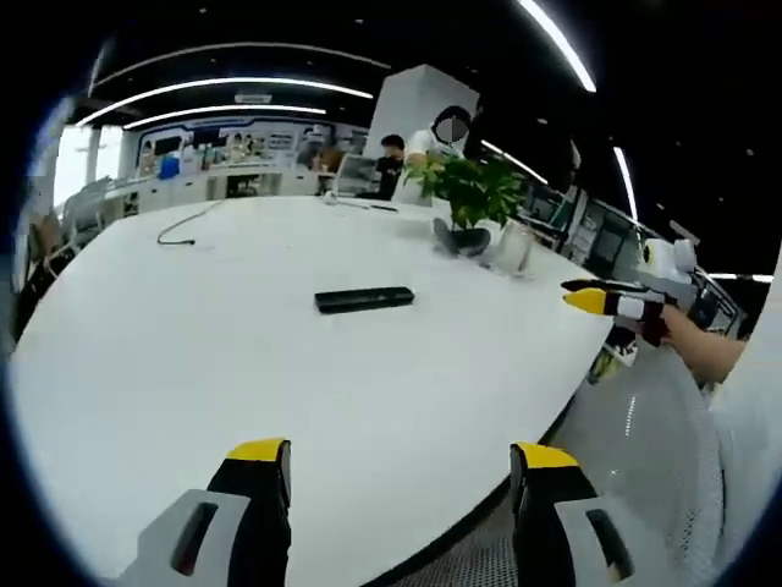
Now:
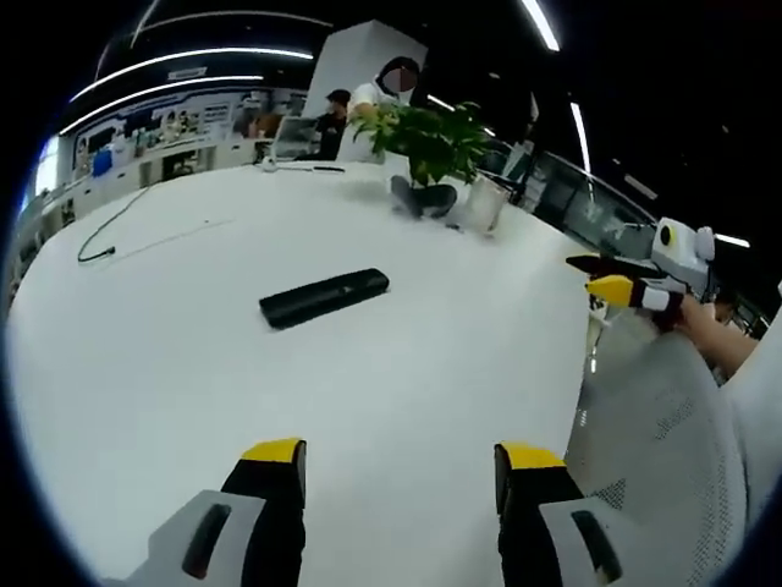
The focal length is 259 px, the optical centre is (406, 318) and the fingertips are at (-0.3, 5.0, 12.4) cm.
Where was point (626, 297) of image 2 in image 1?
[600, 306]
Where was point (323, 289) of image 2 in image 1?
[364, 295]
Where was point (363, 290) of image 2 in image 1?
[393, 300]
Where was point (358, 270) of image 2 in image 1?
[392, 287]
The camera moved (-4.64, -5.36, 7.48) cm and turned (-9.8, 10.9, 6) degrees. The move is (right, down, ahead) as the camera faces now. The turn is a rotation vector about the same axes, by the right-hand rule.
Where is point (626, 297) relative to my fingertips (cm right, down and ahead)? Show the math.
Same point in image 1: (600, 306)
Lens distortion: too large to triangulate
Depth: about 18.3 cm
Right of the camera: about 21.2 cm
Down from the camera: about -2.0 cm
From the fingertips = (right, down, depth) - fingertips = (21.2, -2.0, 18.3) - (-0.3, 5.0, 12.4) = (21.5, -7.0, 5.9) cm
Between the fingers? no
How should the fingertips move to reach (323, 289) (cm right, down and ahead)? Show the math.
Same point in image 1: (364, 295)
Lens distortion: small
Corrected for the turn = (364, 295) rotated by (9.8, -10.9, -6) degrees = (304, 254)
Shift in y = 254 - 289 = -35 px
Pixels from centre = 254 - 318 = -64 px
Depth = (focal length * move down - pixels from centre * move ahead) / shift = (259 * (-5.36) - (-64) * 7.48) / (-35) = (-1388.24 - (-478.72)) / (-35) = -909.52 / (-35) = 26.0 cm
Right of the camera: about -8.7 cm
Down from the camera: about -3.0 cm
From the fingertips = (right, down, depth) - fingertips = (-8.7, -3.0, 26.0) - (-0.3, 5.0, 12.4) = (-8.4, -8.0, 13.6) cm
Between the fingers? no
